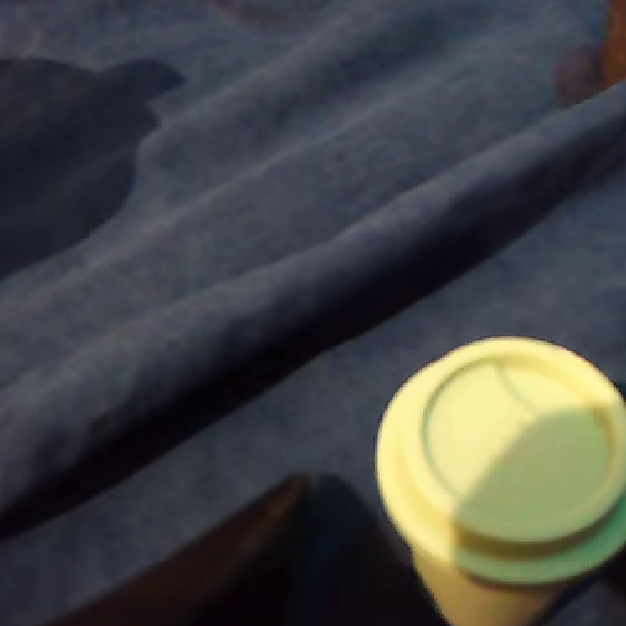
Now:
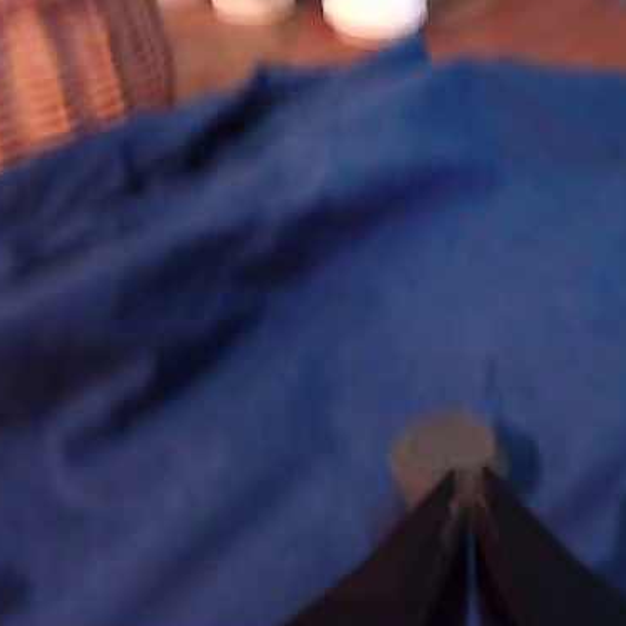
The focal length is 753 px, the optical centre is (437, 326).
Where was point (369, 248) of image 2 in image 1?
out of view
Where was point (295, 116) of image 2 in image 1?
out of view
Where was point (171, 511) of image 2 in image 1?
[336, 28]
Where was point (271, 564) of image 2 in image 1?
[446, 78]
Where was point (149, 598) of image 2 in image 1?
[313, 88]
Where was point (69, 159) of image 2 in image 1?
out of view
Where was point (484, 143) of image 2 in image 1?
out of view
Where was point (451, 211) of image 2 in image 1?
out of view
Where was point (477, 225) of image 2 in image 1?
out of view
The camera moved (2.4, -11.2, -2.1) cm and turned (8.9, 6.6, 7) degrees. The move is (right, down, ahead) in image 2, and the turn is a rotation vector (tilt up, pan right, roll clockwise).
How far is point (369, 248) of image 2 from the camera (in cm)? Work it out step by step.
Same point in image 1: out of view, so can't triangulate
Depth by eye ≈ 36.3 cm
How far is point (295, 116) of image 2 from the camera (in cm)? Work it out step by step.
Same point in image 1: out of view, so can't triangulate
Depth by eye ≈ 44.3 cm
